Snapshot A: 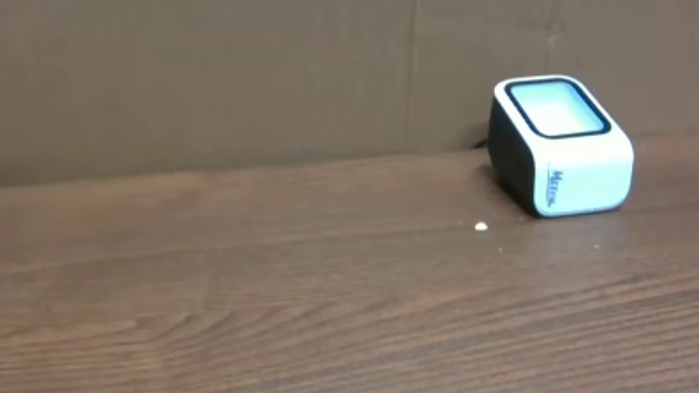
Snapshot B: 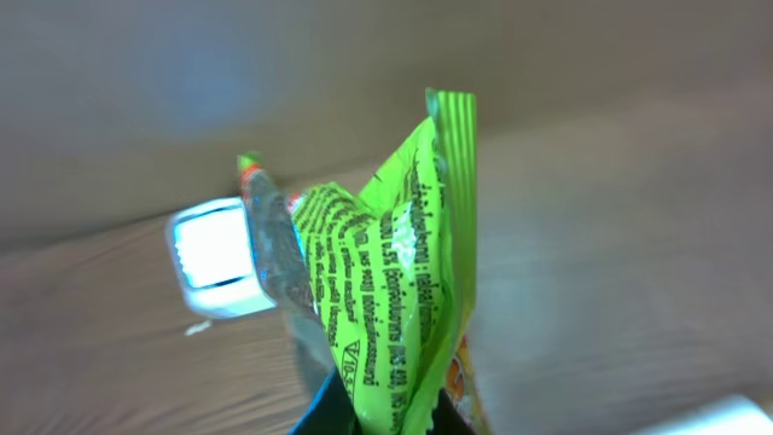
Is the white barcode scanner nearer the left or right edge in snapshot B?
left
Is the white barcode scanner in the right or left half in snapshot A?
right
